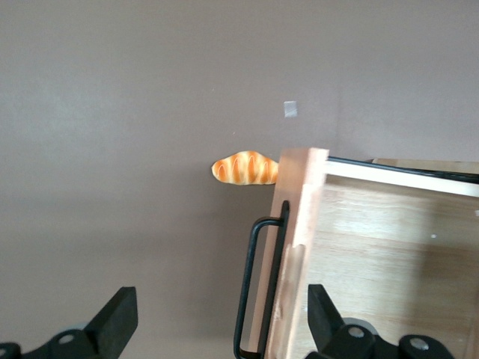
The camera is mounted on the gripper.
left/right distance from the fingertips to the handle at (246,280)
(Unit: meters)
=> 0.018 m right.
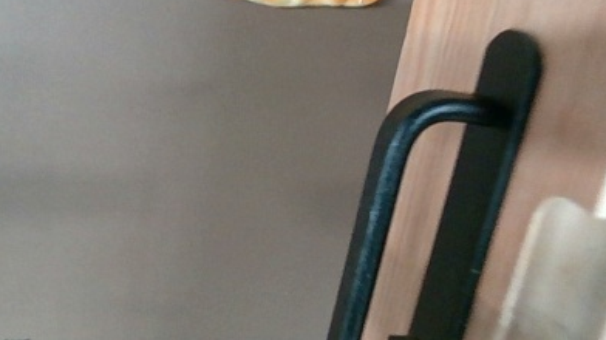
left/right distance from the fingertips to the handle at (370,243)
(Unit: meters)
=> 0.047 m right.
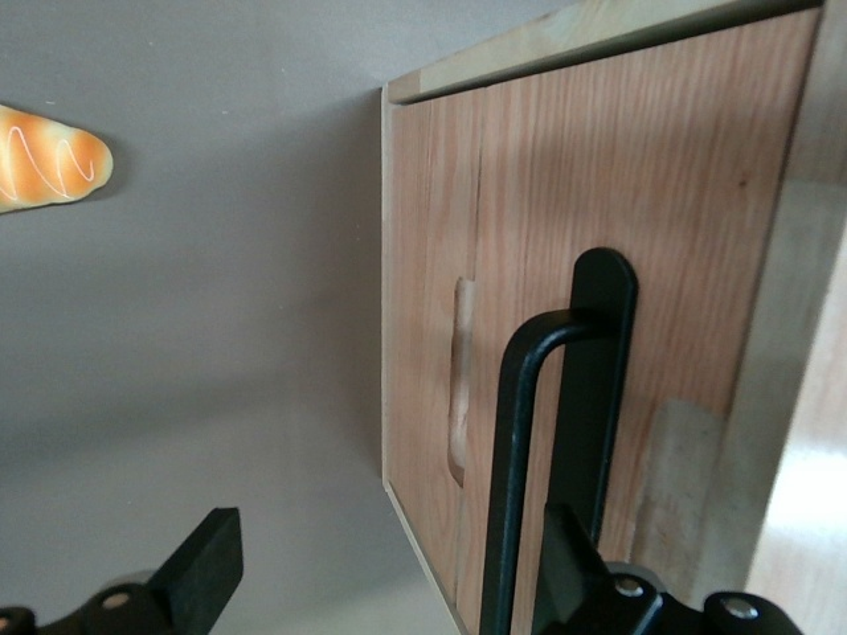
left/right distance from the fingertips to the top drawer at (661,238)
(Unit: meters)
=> 0.077 m right.
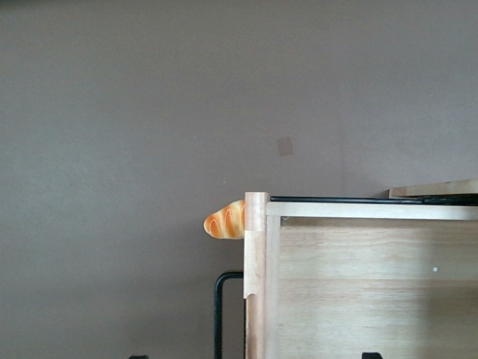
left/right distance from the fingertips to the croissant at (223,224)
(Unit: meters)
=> 0.076 m left.
